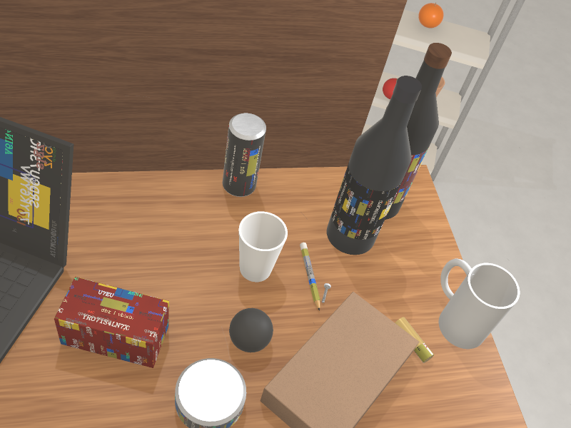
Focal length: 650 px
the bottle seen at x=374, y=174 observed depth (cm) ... 83.2
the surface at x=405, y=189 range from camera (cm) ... 97.4
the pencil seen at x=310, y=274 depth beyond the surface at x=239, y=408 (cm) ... 15.9
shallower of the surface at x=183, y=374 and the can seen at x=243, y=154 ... surface at x=183, y=374
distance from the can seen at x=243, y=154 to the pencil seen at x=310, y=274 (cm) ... 19.7
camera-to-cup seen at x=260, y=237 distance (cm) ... 91.2
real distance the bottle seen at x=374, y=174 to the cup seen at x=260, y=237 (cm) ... 18.9
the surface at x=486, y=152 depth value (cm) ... 229.2
